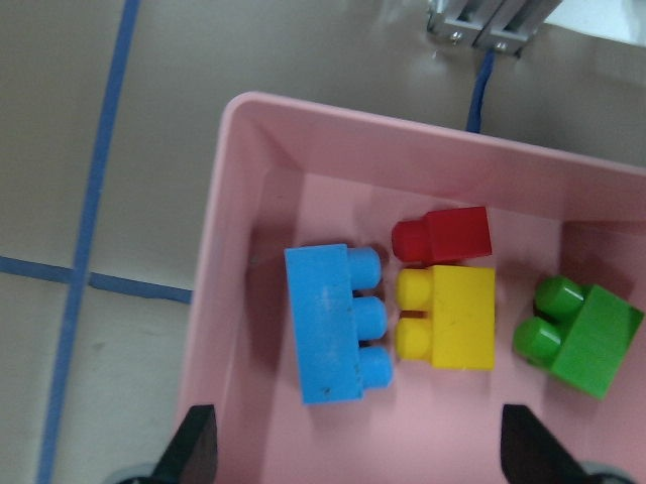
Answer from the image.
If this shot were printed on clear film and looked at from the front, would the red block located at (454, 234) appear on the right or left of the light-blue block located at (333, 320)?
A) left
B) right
B
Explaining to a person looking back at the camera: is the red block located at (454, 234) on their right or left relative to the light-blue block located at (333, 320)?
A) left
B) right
A
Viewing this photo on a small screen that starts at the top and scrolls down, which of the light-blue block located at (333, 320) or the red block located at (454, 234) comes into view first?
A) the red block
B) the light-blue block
A
